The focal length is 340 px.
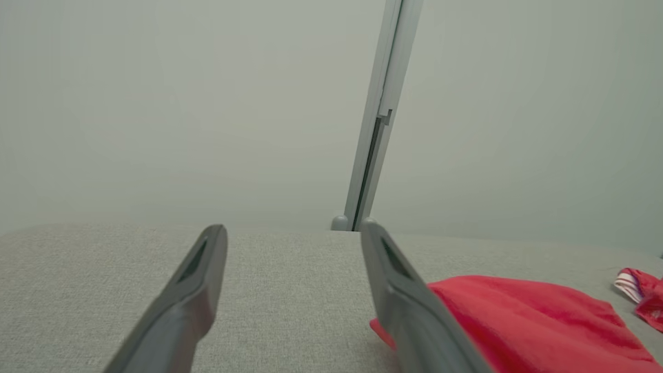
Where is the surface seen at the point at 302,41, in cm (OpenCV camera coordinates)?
(-5.8, -28.3, 67.8)

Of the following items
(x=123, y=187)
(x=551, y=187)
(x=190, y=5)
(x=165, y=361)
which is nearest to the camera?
(x=165, y=361)

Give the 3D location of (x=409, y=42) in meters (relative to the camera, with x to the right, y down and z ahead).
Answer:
(0.157, -0.291, 0.718)

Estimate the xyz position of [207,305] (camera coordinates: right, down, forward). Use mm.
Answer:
(-30, 29, 78)

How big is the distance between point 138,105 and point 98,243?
1.258 feet

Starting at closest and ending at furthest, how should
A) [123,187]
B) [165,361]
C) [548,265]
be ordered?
1. [165,361]
2. [548,265]
3. [123,187]

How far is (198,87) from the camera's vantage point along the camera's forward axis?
0.672 metres

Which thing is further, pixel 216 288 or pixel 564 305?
pixel 564 305

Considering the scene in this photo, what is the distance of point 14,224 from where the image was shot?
0.697 metres

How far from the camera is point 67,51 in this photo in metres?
0.602

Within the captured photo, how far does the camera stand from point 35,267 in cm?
32.0

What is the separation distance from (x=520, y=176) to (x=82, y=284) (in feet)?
3.044

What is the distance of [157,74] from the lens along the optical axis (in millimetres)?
648

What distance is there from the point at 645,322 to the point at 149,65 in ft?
2.771

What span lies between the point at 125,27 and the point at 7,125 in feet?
1.067

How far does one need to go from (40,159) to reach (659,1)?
1371 millimetres

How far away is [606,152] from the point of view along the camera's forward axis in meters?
0.893

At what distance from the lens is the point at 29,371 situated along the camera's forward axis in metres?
0.209

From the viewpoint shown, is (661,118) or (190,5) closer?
(190,5)

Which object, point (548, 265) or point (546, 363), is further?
point (548, 265)

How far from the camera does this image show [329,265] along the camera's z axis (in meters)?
0.396

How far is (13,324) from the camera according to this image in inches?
9.68

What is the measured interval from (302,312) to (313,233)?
18.8 centimetres
